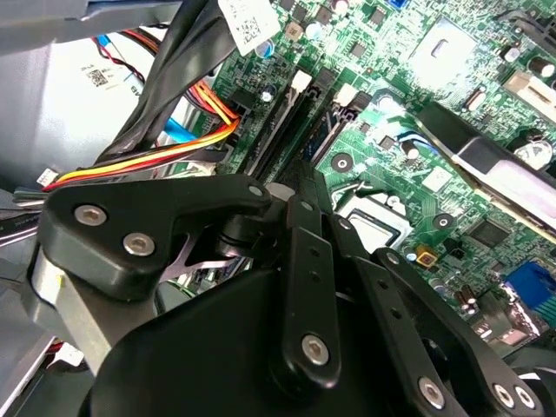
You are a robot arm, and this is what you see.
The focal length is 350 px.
How far is point 306,155 from me, looking through this camera, in inches? Round it.
=> 7 in
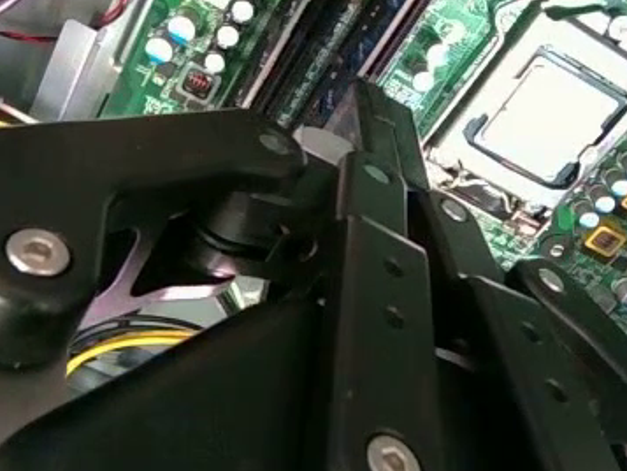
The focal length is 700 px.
How far is point 492,322 from me, looking through this camera, in inches? Round it.
=> 4 in
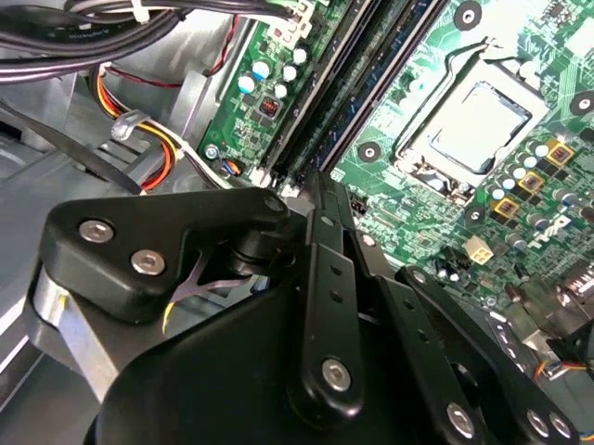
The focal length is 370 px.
How far is point 39,139 from me, looking through this camera, in inches? Round it.
=> 8 in
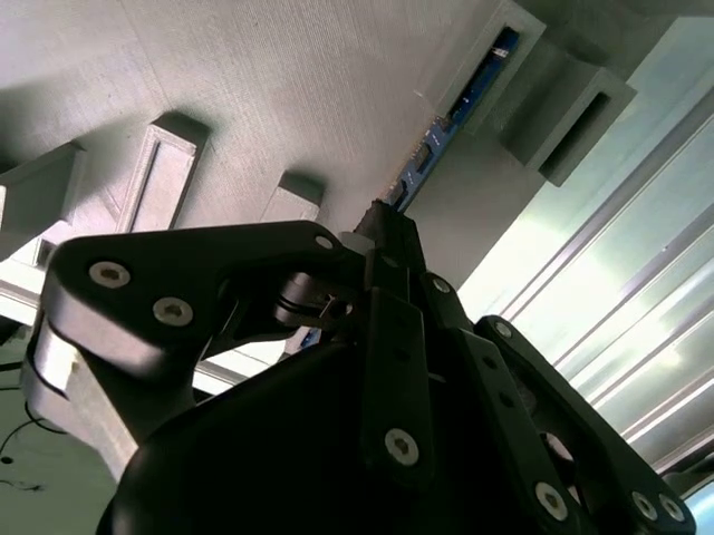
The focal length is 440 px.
How far is point 527,379 from me, looking through this camera, in inches? Round it.
=> 4 in
